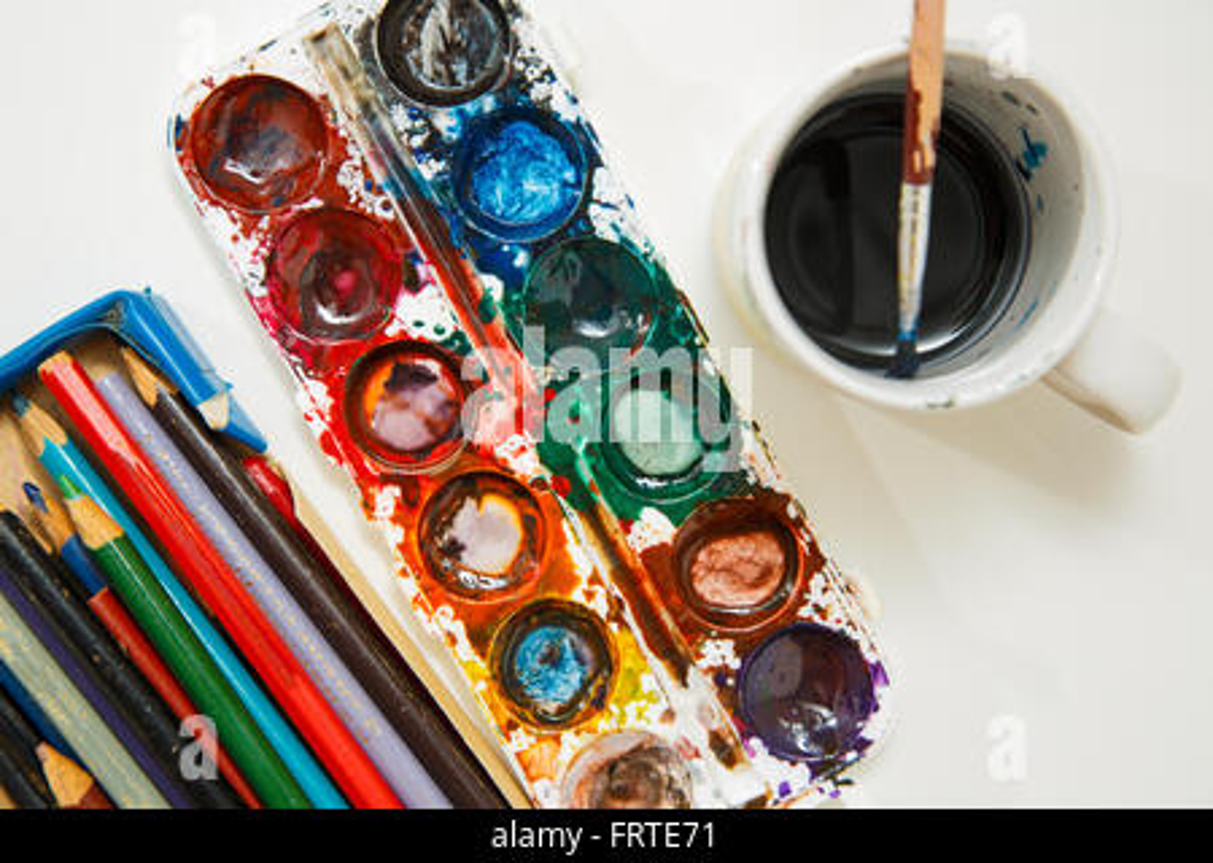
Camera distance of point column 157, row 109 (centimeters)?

About 28.6 cm.

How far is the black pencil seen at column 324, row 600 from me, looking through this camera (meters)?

About 0.277 m.

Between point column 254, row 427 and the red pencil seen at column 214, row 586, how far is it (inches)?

About 1.3 in.

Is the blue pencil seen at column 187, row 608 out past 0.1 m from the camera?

Yes.

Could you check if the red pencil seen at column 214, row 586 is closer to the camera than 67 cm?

Yes.

